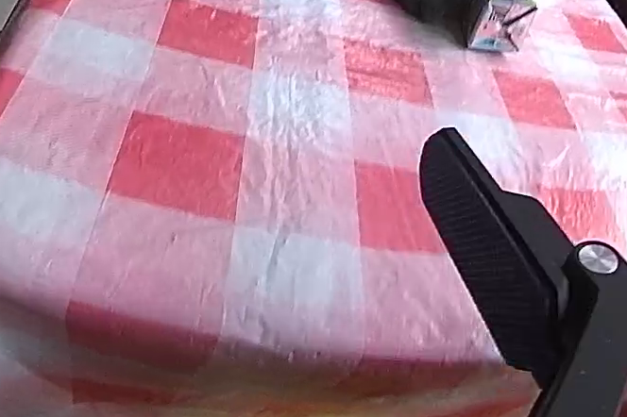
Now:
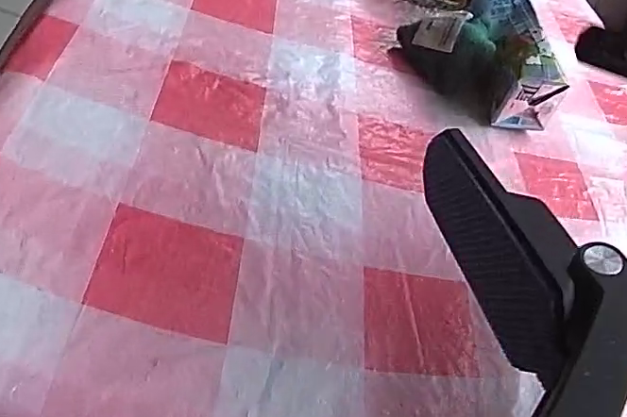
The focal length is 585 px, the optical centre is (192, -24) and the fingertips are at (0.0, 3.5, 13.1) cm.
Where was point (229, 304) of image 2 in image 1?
[235, 190]
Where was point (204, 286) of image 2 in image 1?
[212, 176]
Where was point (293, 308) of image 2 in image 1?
[292, 193]
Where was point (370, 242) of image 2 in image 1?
[359, 141]
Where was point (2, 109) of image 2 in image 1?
[25, 39]
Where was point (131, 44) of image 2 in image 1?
out of view
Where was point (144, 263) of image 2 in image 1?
[158, 158]
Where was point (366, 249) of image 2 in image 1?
[356, 146]
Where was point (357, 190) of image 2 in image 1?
[345, 99]
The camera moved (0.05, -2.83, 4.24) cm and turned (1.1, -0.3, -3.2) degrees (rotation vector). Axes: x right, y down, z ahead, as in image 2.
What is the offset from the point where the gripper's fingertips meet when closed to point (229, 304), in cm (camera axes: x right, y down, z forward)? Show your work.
In image 1: (235, 190)
Lens distortion: too large to triangulate
Depth ≈ 20.4 cm
Right of the camera ≈ 1.5 cm
Down from the camera ≈ 13.0 cm
Offset = (right, down, depth) − fingertips = (1.5, 13.0, 20.4) − (0.0, 3.5, 13.1) = (1.5, 9.5, 7.3) cm
Between the fingers? no
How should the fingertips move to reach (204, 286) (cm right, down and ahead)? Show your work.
In image 1: (212, 176)
Lens distortion: too large to triangulate
Depth ≈ 21.0 cm
Right of the camera ≈ 0.5 cm
Down from the camera ≈ 12.4 cm
Offset = (right, down, depth) − fingertips = (0.5, 12.4, 21.0) − (0.0, 3.5, 13.1) = (0.5, 8.9, 7.9) cm
Between the fingers? no
